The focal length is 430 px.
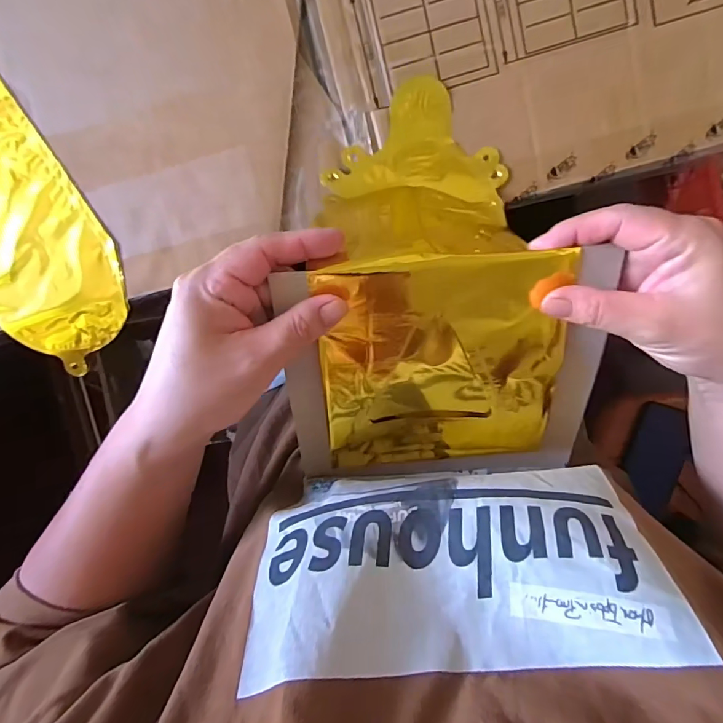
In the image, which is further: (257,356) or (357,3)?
(357,3)

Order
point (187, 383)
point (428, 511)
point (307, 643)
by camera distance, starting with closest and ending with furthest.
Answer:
point (307, 643)
point (187, 383)
point (428, 511)

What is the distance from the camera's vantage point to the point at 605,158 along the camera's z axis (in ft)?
0.948

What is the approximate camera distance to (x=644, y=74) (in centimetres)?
27.9

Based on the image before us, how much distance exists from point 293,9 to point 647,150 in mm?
250

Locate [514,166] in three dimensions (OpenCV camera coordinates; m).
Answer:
(0.103, -0.131, 0.292)

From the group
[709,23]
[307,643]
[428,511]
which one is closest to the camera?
[307,643]

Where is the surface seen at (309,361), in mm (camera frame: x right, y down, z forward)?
(-30, 0, 247)

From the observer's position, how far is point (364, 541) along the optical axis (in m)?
0.221

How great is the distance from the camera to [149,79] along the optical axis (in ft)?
0.965

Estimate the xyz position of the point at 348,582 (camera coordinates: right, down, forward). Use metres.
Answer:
(-0.006, 0.105, 0.206)

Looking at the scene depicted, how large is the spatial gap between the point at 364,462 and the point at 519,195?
211 millimetres

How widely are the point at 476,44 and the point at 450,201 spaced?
0.101 m

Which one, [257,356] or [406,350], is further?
[406,350]

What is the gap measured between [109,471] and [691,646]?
0.282 meters

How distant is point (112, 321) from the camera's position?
32.8 centimetres

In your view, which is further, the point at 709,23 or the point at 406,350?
the point at 709,23

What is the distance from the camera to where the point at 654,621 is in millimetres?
189

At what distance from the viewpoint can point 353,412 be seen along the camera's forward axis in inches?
10.57

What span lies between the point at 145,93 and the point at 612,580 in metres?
0.399

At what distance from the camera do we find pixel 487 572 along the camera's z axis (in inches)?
8.49

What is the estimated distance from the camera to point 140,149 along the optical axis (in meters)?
0.302

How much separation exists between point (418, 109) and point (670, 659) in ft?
1.062
